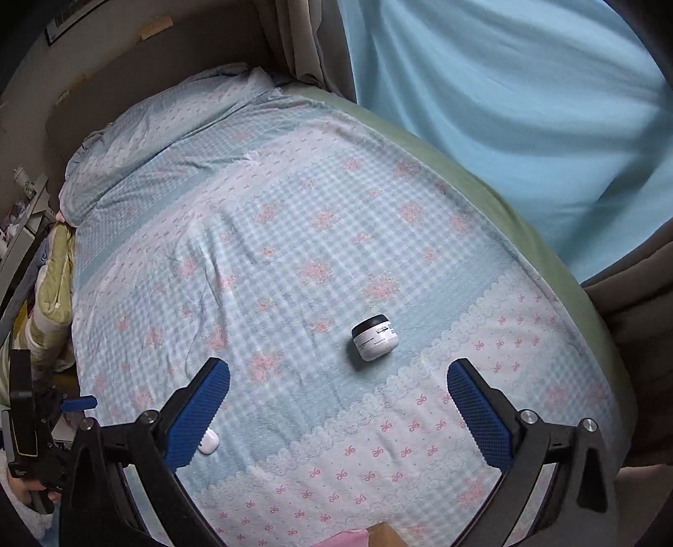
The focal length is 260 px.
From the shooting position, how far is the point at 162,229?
1.560 ft

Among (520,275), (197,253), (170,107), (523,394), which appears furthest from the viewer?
(170,107)

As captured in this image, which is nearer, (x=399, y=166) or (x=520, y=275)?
(x=520, y=275)

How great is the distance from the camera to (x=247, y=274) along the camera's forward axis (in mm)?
410

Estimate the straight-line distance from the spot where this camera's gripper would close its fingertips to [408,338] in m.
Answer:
0.244

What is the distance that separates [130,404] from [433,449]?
1.689ft

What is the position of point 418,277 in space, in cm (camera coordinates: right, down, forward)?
(12.6, -1.4, 38.3)

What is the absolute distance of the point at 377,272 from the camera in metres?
0.392

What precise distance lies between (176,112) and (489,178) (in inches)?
39.94

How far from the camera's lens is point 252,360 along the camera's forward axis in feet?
1.160

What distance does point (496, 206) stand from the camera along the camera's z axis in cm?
42.2

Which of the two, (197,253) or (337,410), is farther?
(197,253)

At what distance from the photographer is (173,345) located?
36.8 centimetres

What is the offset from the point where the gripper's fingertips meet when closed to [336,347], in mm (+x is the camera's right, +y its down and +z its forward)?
(-2, 49, 225)

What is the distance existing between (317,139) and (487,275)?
1.548ft

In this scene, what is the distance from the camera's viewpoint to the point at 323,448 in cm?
29.8

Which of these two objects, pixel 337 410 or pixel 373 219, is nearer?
pixel 337 410

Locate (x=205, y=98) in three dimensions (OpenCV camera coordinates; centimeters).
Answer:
(-44.2, -63.2, 61.0)

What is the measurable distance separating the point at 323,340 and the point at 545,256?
438 millimetres

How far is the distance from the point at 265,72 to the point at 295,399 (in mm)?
1045

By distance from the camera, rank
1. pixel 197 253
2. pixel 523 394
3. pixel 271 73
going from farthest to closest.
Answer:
pixel 271 73
pixel 197 253
pixel 523 394

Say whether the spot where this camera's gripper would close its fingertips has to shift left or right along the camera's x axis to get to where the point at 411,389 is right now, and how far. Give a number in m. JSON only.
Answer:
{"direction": "right", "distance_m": 0.100}

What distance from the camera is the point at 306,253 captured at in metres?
0.416

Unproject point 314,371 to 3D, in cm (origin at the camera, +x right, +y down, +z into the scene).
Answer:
(-3.1, 11.7, 34.3)

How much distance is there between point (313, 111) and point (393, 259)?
513 millimetres

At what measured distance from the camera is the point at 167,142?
0.601 m

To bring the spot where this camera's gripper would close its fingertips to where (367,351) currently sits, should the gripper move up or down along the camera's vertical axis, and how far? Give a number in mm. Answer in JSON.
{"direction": "down", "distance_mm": 43}
